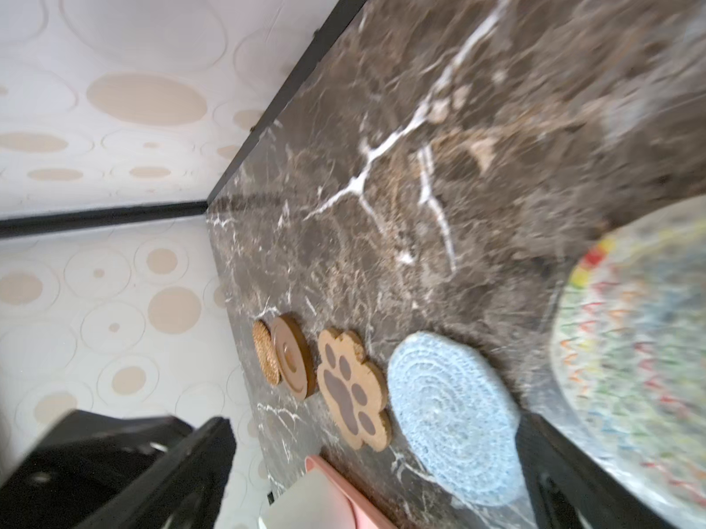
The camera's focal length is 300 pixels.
Checking: how far is the surface at (696, 82) from my camera right now? I need it in cm. No need to be exact. Answer: 8
the surface at (437, 417) vs the surface at (692, 191), which is further away Answer: surface at (437, 417)
How much farther from the viewer is the surface at (220, 240) than the surface at (455, 219)? I need it in cm. No need to be exact. Answer: 48
Depth check: which is nearer the camera, the surface at (461, 380) or the surface at (288, 247)? Answer: surface at (461, 380)
What's the length of the vector from the surface at (220, 240) to the surface at (696, 82)? I need it in cm. No need to be exact. Answer: 67
